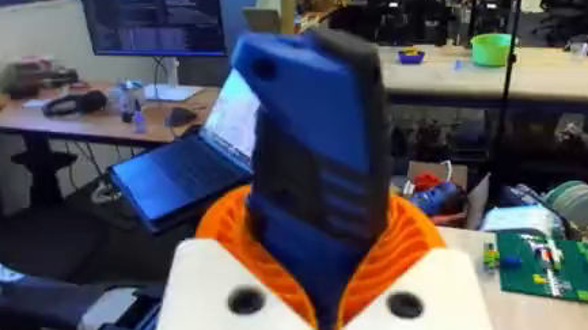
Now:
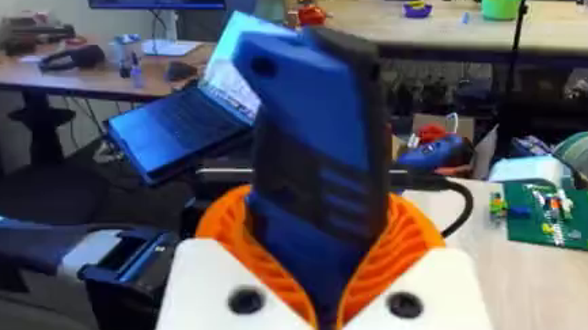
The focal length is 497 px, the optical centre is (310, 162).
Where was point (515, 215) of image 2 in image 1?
[507, 265]
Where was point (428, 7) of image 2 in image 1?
[421, 54]
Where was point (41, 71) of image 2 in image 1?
[44, 115]
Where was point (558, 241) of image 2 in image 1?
[549, 291]
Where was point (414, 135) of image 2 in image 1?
[409, 182]
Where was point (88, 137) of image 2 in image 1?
[87, 179]
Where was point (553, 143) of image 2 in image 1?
[543, 191]
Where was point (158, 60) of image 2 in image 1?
[159, 105]
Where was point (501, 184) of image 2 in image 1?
[494, 233]
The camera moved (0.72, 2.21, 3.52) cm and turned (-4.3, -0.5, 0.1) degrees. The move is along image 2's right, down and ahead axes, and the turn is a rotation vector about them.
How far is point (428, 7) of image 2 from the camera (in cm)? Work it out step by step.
Same point in image 1: (421, 54)
Lens distortion: small
Without the rotation = (421, 54) rotated by (4.3, 0.5, -0.1) degrees = (428, 14)
Shift in y = 14 - 7 = 7 px, too small to triangulate
Depth by eye ≈ 245.7 cm
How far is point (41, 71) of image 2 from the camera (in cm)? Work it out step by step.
Same point in image 1: (44, 115)
Lens distortion: small
Without the rotation = (44, 115) rotated by (4.3, 0.5, -0.1) degrees = (47, 78)
Shift in y = 78 - 71 = 7 px, too small to triangulate
Depth by eye ≈ 182.9 cm
